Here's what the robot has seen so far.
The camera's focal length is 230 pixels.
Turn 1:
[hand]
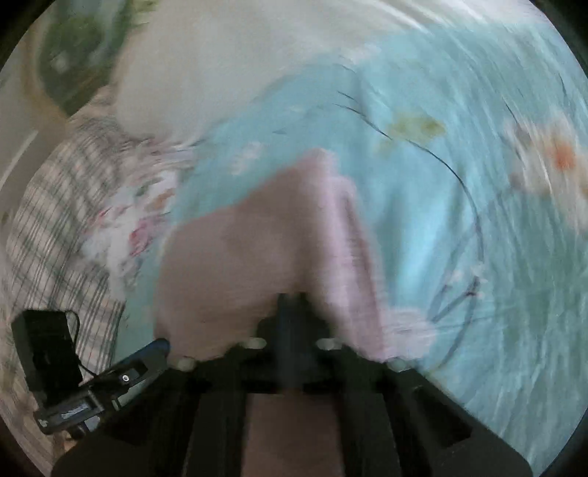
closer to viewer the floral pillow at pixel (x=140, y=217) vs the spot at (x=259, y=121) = the spot at (x=259, y=121)
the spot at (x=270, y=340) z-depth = 8.3 centimetres
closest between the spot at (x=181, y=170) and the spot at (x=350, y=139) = the spot at (x=350, y=139)
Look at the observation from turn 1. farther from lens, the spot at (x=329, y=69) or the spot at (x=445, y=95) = the spot at (x=329, y=69)
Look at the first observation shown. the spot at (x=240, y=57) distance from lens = 31.3 centimetres
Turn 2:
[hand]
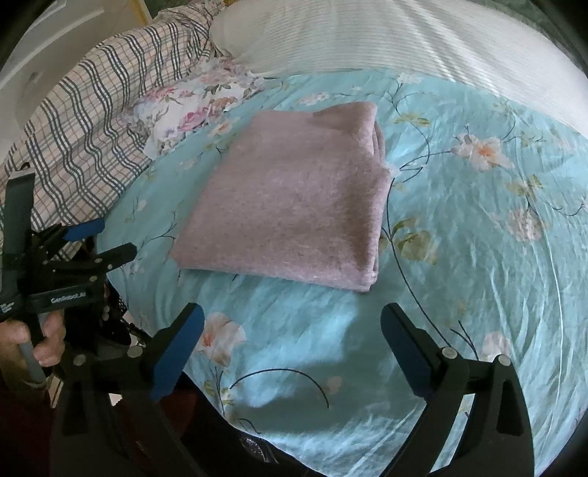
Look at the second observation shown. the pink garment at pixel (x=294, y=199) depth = 21.9 centimetres
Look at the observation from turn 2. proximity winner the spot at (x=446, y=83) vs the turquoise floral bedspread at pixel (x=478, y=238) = the turquoise floral bedspread at pixel (x=478, y=238)
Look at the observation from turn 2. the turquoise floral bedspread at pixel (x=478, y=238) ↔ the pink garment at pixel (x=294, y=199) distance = 18.6 centimetres
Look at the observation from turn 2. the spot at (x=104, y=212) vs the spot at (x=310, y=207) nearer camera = the spot at (x=310, y=207)
